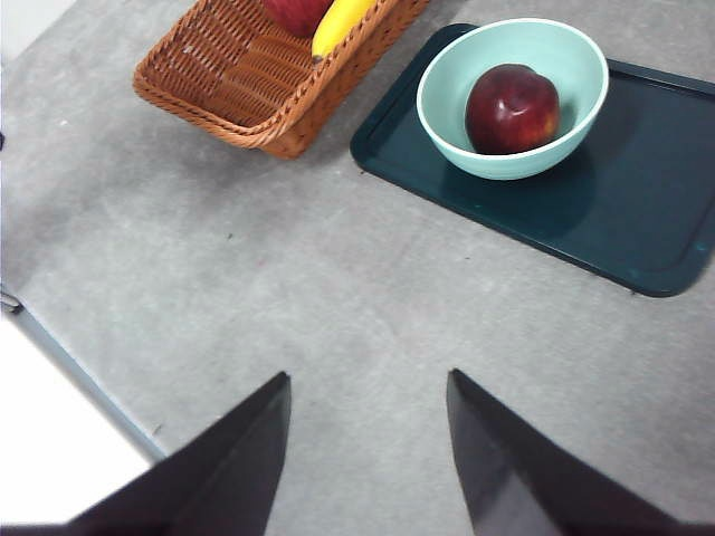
Query: Please compare the wicker basket @ x=251, y=85 and the teal bowl @ x=512, y=166 and say which is nearer to the camera.
a) the teal bowl
b) the wicker basket
Result: a
Query: Camera distance of the dark tray @ x=627, y=211?
a) 8 centimetres
b) 17 centimetres
c) 33 centimetres
Result: c
Query: Estimate how far from the lens the spot at x=85, y=143 is.
a) 27 centimetres
b) 54 centimetres
c) 107 centimetres
Result: b
Query: dist the teal bowl @ x=512, y=166 to the dark tray @ x=627, y=211?
a) 8 centimetres
b) 5 centimetres
Result: a
Query: I'd like to know which is nearer the camera: the spot at x=569, y=478 or the spot at x=673, y=286.
a) the spot at x=569, y=478
b) the spot at x=673, y=286
Result: a
